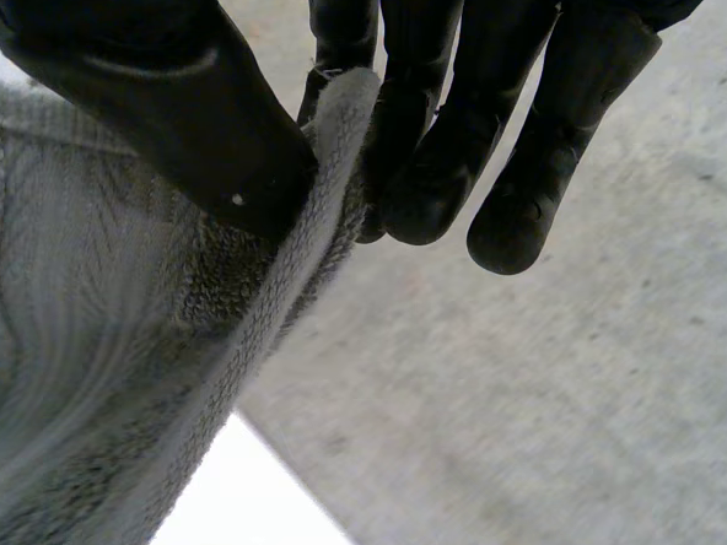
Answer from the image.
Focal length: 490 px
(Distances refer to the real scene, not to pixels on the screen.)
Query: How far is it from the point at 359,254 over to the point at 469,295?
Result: 14.5 cm.
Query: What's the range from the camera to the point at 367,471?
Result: 58.2 cm.
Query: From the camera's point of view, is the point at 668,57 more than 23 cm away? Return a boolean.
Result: True
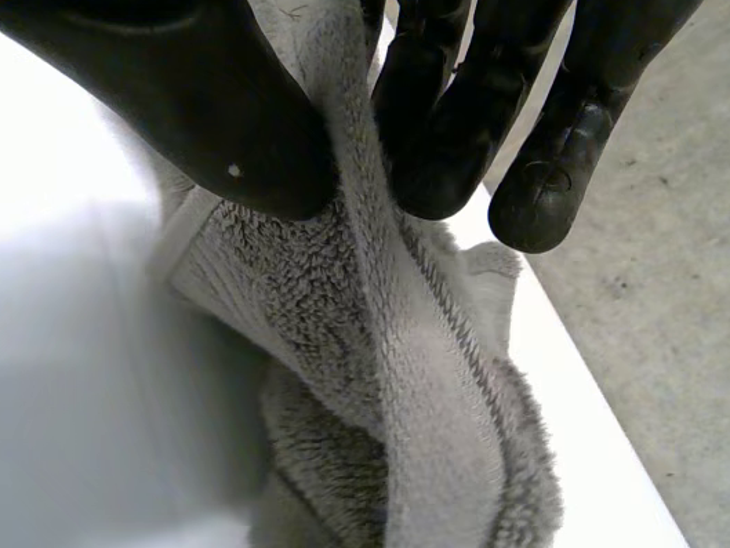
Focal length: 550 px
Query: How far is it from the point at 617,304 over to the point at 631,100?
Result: 22.6 cm.
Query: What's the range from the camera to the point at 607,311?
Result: 59.4 cm.
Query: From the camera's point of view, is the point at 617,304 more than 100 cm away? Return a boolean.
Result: False
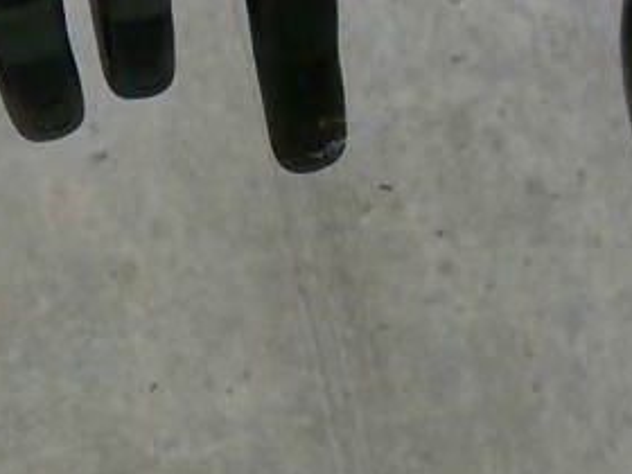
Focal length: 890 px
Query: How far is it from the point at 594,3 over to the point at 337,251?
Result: 31.8 cm.
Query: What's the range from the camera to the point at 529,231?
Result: 73.6 cm.
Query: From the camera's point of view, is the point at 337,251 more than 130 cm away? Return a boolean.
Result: False
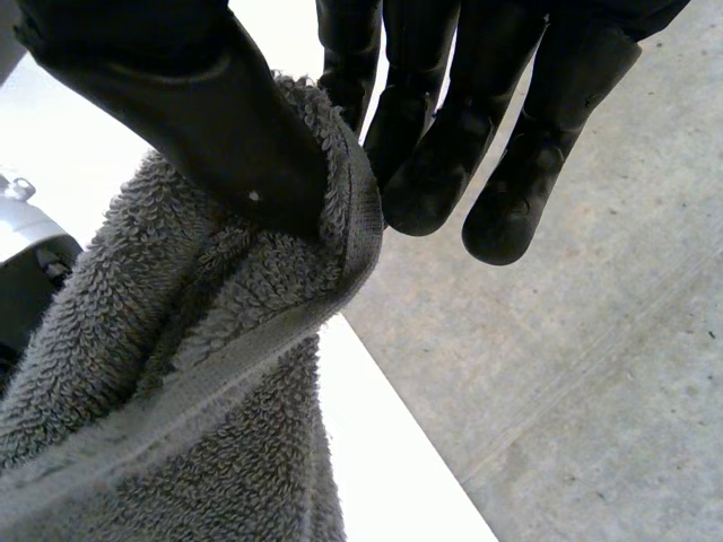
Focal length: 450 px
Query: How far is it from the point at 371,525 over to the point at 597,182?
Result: 62.1 cm.
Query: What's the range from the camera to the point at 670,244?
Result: 63.6 cm.
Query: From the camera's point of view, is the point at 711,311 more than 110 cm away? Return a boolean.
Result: False
